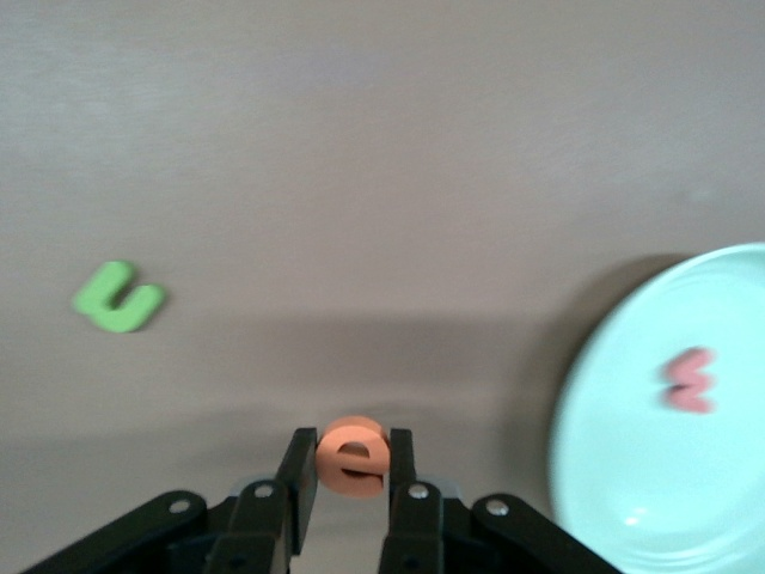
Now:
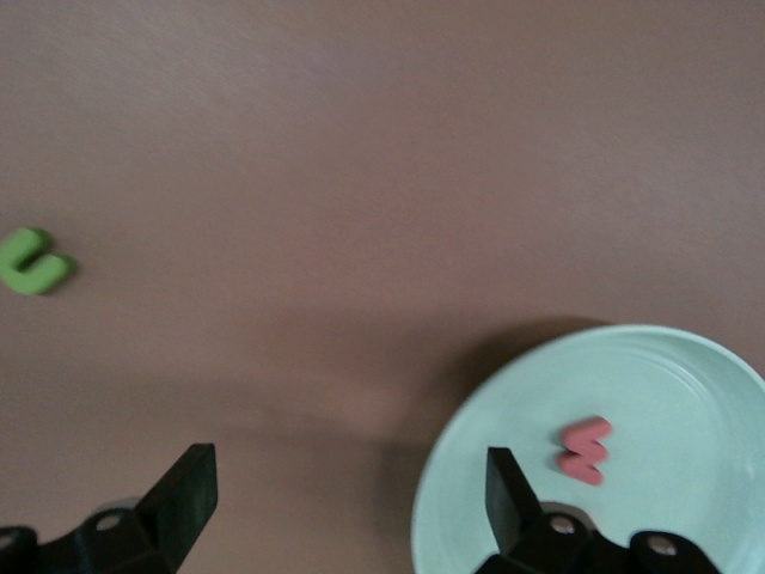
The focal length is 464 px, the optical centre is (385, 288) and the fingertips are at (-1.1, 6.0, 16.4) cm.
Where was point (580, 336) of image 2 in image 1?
[667, 274]
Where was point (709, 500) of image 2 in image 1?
out of view
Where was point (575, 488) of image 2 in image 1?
[690, 421]
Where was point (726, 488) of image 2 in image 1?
out of view
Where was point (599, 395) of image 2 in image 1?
[692, 326]
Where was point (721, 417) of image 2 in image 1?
out of view
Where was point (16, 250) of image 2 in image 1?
[106, 286]
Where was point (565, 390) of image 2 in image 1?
[664, 327]
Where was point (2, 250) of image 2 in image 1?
[90, 290]
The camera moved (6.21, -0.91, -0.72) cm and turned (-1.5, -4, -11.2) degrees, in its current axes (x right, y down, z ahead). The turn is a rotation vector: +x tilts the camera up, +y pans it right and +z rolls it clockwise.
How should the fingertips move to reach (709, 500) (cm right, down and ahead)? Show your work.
Same point in image 1: out of view, so can't triangulate
Depth by eye ≈ 24.9 cm
Right of the camera ≈ 17.6 cm
Down from the camera ≈ 11.5 cm
Offset = (right, down, depth) - fingertips = (17.6, 11.5, 24.9) - (-1.1, 6.0, 16.4) = (18.7, 5.5, 8.5) cm
Between the fingers? no
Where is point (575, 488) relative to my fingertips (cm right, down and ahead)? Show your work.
Same point in image 1: (690, 421)
Lens distortion: small
With the camera's turn undone = (690, 421) rotated by (1.5, 4, 11.2) degrees = (703, 476)
Shift in x = 703 - 575 = 128 px
Pixels from centre = 703 - 385 = 318 px
Depth = (focal length · move right - pixels from centre · move ahead) / shift = (464 · 6.21 - 318 · (-0.72)) / 128 = (2881.44 - (-228.96)) / 128 = 3110.4 / 128 = 24.3 cm
Right of the camera ≈ 10.1 cm
Down from the camera ≈ 10.6 cm
Offset = (right, down, depth) - fingertips = (10.1, 10.6, 24.3) - (-1.1, 6.0, 16.4) = (11.2, 4.6, 7.9) cm
Between the fingers? no
